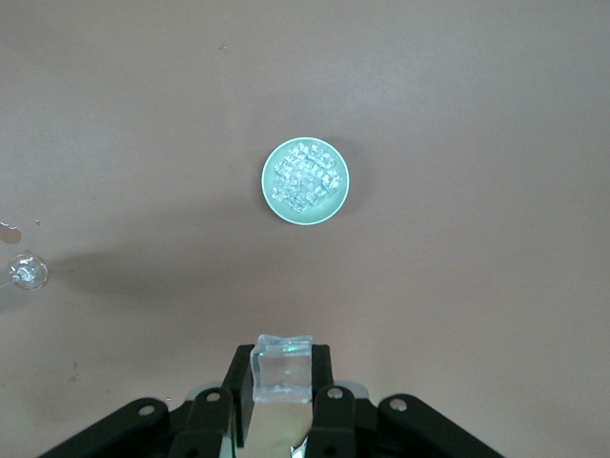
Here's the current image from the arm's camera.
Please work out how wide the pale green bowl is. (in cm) 13.5 cm.
